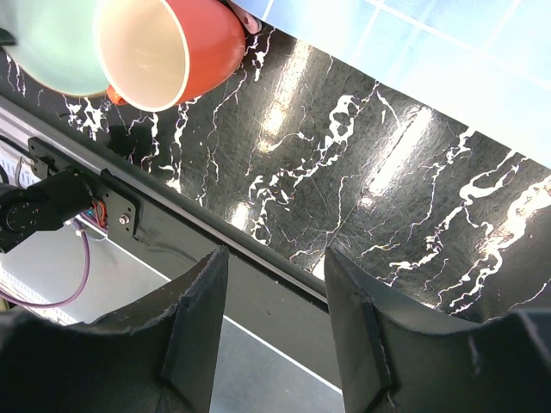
Of the black rail at pixel (258, 258) and point (287, 397), the more remote from the camera is point (287, 397).
Of the cup at pixel (164, 52) and point (256, 95), the more remote from the camera is point (256, 95).
Of point (394, 24) and point (302, 232), the more remote from the camera is point (302, 232).
Of point (521, 128) and point (5, 218), the more remote from the camera is point (5, 218).
The camera sees point (301, 116) at a depth of 314 mm.
The segment joining the cup at pixel (164, 52) and the black rail at pixel (258, 258) has a length of 258 mm.
A string stretched from point (5, 218) to point (302, 232) would measure 336 mm.
